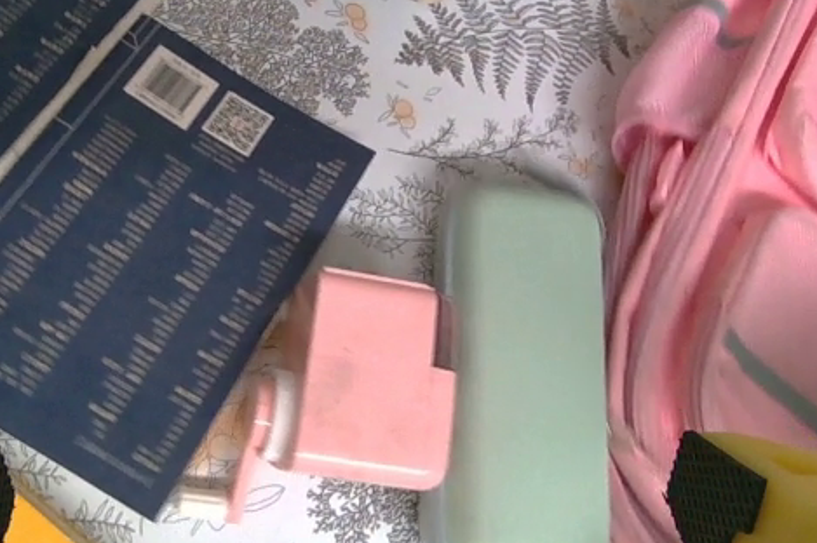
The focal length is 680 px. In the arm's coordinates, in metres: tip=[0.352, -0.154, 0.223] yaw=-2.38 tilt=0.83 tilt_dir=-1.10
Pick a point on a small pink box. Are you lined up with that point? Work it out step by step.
Small pink box: pixel (364, 383)
Where the gripper would land if it went straight down: (188, 458)
Offset right in the image: about 0.059 m
Offset up in the image: about 0.027 m
Image right, in the arm's axes = (cos(yaw), sin(yaw)) = (cos(-2.38), sin(-2.38)) = (-0.724, -0.690)
Image up, in the arm's axes = (-sin(yaw), cos(yaw)) = (0.690, -0.724)
Move = offset right * image right + offset up * image up = 0.059 * (-0.724, -0.690) + 0.027 * (0.690, -0.724) = (-0.024, -0.060) m
New position = tip + move = (0.352, -0.154) + (-0.024, -0.060) = (0.328, -0.214) m
Distance to move = sqrt((-0.024)^2 + (-0.060)^2) = 0.065 m
Lined up (within 0.02 m)? 0.065 >= 0.02, so no
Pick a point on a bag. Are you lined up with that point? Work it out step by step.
Bag: pixel (756, 148)
Where the gripper would land if it went straight down: (188, 458)
Offset right in the image: about 0.265 m
Offset up in the image: about 0.143 m
Image right, in the arm's axes = (cos(yaw), sin(yaw)) = (cos(-2.38), sin(-2.38)) = (-0.724, -0.690)
Image up, in the arm's axes = (-sin(yaw), cos(yaw)) = (0.690, -0.724)
Move = offset right * image right + offset up * image up = 0.265 * (-0.724, -0.690) + 0.143 * (0.690, -0.724) = (-0.093, -0.286) m
New position = tip + move = (0.352, -0.154) + (-0.093, -0.286) = (0.259, -0.440) m
Distance to move = sqrt((-0.093)^2 + (-0.286)^2) = 0.301 m
Lined up (within 0.02 m)? 0.301 >= 0.02, so no
